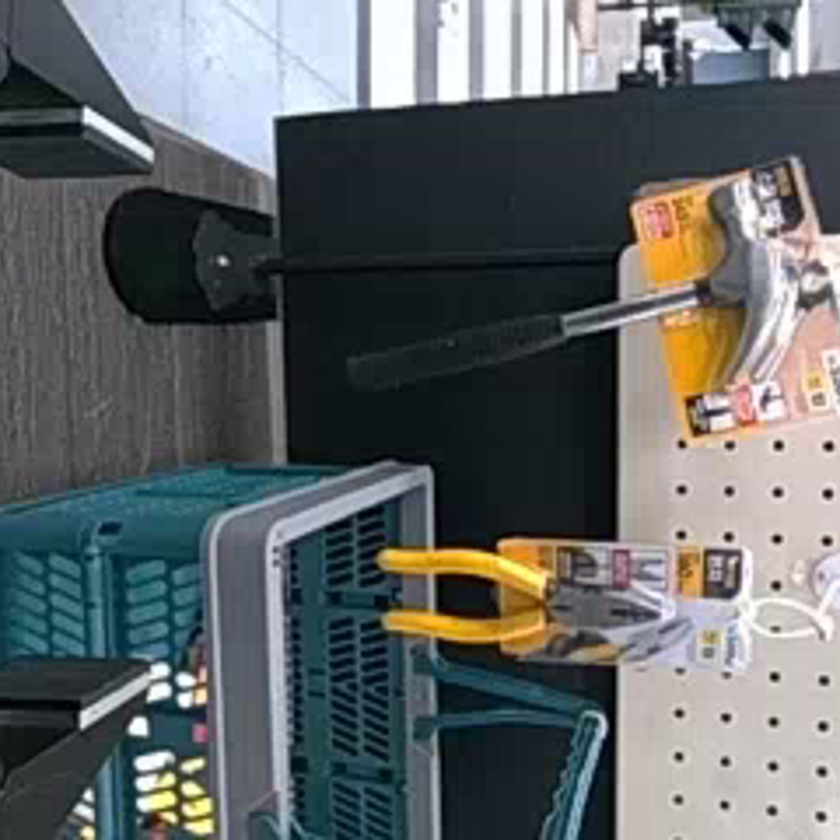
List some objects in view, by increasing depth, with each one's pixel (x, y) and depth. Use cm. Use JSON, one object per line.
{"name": "hammer with black handle", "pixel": [771, 299], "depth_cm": 37.0}
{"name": "yellow-handled pliers", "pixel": [533, 582], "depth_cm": 40.7}

